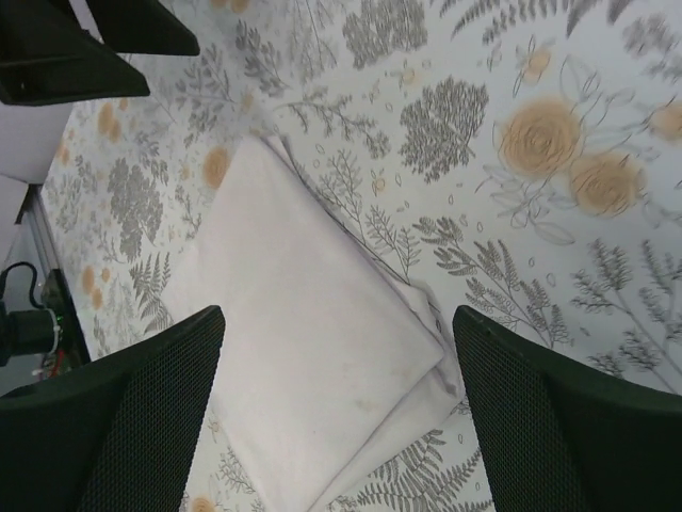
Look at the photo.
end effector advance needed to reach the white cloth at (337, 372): 4 cm.
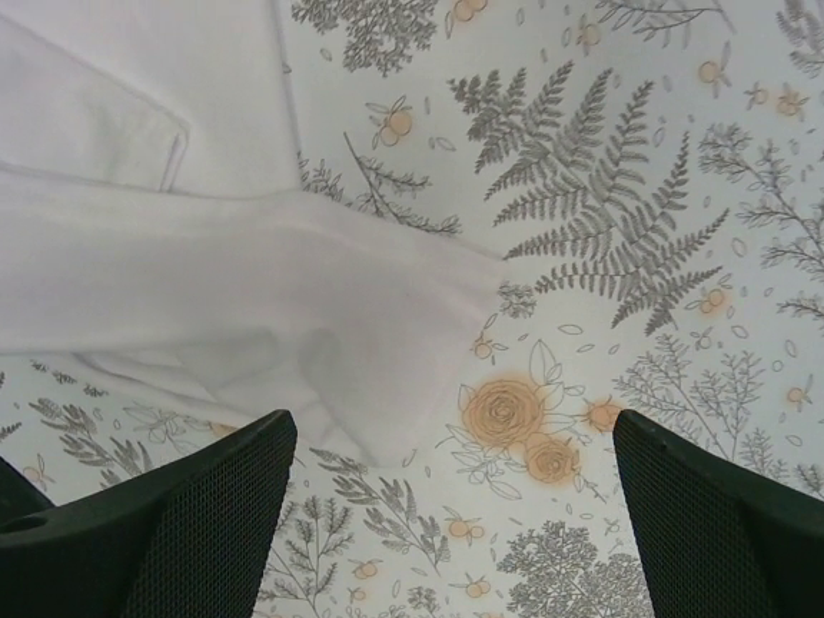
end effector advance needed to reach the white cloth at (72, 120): 15 cm.
